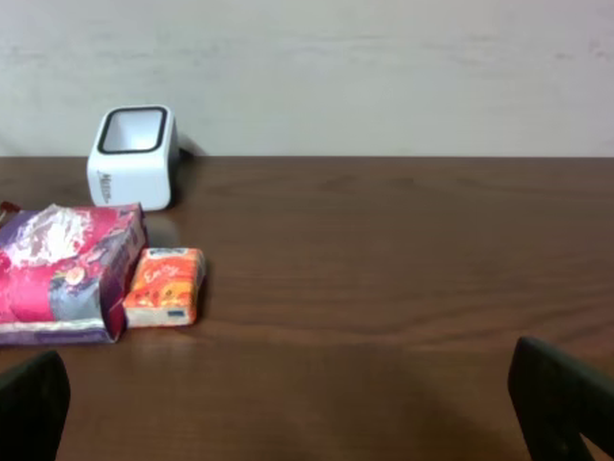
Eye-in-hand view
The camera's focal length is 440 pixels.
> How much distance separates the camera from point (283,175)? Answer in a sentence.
Looking through the camera, point (283,175) is about 22.1 inches away.
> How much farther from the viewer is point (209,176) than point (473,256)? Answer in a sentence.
The depth of point (209,176) exceeds that of point (473,256) by 5.8 inches.
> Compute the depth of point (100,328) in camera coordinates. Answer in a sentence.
Point (100,328) appears at a camera distance of 11.9 inches.
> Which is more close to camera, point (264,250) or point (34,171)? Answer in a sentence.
In this photo, of point (264,250) and point (34,171), the one closer to the camera is point (264,250).
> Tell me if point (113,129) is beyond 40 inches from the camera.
no
